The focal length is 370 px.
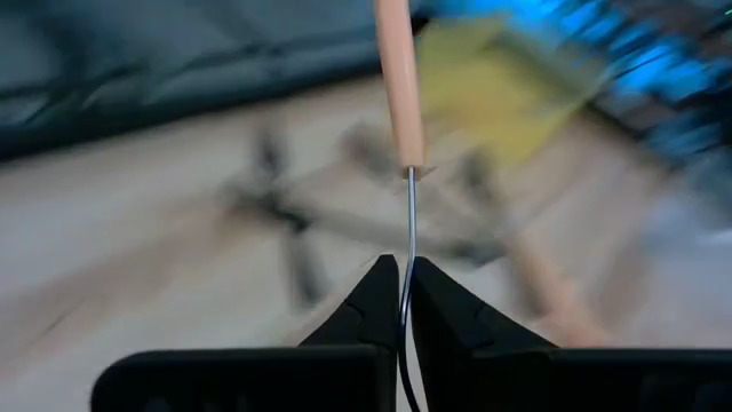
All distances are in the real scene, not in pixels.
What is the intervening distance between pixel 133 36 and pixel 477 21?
0.43 meters

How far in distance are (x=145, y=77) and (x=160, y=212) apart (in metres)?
0.14

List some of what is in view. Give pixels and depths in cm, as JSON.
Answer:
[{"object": "orange-handled fork", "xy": [399, 109], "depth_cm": 10.7}]

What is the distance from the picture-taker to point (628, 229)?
1.314 ft

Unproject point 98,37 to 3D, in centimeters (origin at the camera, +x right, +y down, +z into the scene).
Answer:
(-24.6, -15.7, 33.3)

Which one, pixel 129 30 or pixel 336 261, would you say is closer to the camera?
pixel 336 261

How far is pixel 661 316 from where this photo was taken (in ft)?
1.07

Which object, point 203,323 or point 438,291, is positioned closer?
point 438,291

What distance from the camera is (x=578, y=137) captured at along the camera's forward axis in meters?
0.52

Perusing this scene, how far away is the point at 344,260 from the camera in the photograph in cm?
27.0

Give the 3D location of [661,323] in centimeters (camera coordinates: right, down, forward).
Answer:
(25.5, 9.9, 32.0)

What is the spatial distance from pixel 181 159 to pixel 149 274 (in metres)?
0.10

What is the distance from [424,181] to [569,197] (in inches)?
6.99

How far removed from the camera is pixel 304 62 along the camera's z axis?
0.41 m

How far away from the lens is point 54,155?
258 millimetres

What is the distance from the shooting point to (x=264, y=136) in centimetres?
33.3

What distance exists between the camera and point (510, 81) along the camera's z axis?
1.873 feet

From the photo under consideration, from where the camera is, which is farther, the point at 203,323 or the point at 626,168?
the point at 626,168
